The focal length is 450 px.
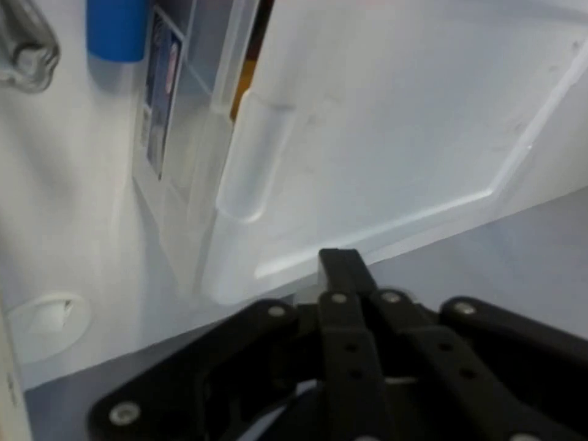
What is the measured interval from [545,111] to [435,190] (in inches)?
4.59

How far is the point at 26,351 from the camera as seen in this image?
0.355m

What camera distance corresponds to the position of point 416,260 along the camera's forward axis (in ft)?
2.900

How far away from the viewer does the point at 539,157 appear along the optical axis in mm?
951

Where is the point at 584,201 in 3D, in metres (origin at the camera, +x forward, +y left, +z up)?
(1.386, -0.846, 0.054)

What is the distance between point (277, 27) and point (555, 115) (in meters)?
0.834

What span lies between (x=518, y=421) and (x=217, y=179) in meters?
0.157

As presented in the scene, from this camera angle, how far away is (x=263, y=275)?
0.257m

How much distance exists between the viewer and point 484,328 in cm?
11.5

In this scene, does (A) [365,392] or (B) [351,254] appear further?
(B) [351,254]

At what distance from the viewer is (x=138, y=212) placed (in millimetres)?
339

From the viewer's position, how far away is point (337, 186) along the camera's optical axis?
0.249m

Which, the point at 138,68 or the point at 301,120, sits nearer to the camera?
the point at 301,120

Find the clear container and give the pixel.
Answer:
(188, 147)

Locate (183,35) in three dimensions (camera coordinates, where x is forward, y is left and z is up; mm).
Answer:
(204, 51, 85)

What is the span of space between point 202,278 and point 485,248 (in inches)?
35.11

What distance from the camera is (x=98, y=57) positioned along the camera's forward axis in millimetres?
227

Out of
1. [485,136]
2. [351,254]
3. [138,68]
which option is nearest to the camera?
[351,254]
